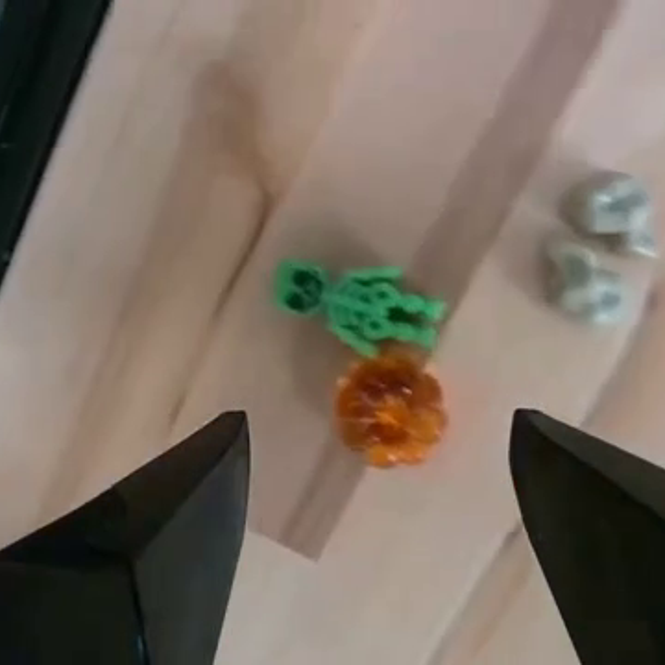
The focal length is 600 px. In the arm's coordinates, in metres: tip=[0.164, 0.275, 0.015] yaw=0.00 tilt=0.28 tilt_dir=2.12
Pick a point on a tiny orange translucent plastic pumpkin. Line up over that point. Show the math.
Tiny orange translucent plastic pumpkin: pixel (386, 411)
Spot straight below the gripper: (394, 413)
Offset right in the picture ≈ -0.002 m
Offset up in the picture ≈ 0.001 m
Picture right, in the arm's axes = (cos(yaw), sin(yaw)) = (cos(0.00), sin(0.00)) = (1.000, 0.000)
Picture up, in the arm's axes = (-sin(yaw), cos(yaw)) = (0.000, 1.000)
Move = offset right × picture right + offset up × picture up = -0.002 × (1.000, 0.000) + 0.001 × (0.000, 1.000) = (-0.002, 0.001) m
New position = tip + move = (0.164, 0.275) + (-0.002, 0.001) = (0.162, 0.276) m
Distance to move = √((-0.002)² + 0.001²) = 0.002 m
Lined up already (within 0.02 m)? 0.002 < 0.02, so yes
